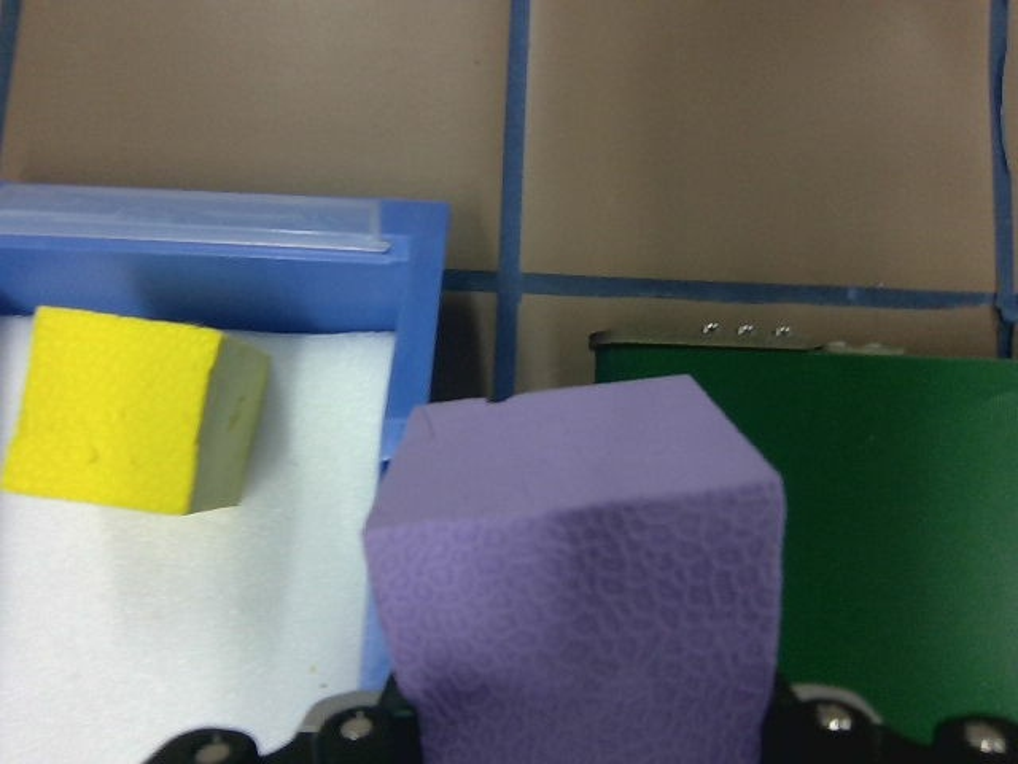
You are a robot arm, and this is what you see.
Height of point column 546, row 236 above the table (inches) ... 0
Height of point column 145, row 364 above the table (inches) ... 4
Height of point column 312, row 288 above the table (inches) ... 2
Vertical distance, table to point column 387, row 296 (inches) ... 2
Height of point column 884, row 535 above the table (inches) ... 3
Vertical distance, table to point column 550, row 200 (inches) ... 0
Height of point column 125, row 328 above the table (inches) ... 4
